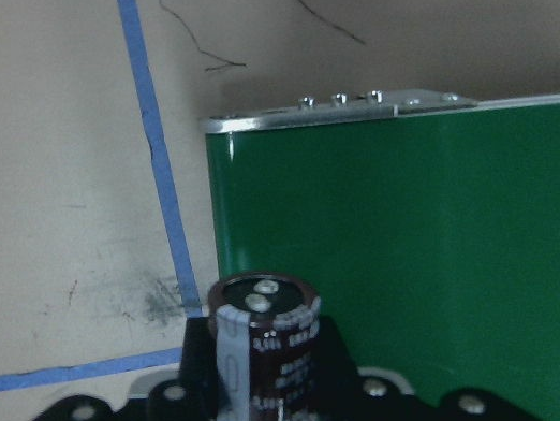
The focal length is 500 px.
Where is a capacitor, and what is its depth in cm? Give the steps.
Position in the image: (263, 311)
Endpoints: (217, 348), (312, 348)
Apparent size = 312 - 217 = 95 px
Actual size: about 2.6 cm
Depth = focal length * actual size / apparent size = 500 * 2.6 / 95 = 13.7 cm
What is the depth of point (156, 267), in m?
0.295
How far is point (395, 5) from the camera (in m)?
0.262
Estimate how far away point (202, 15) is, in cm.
26.6
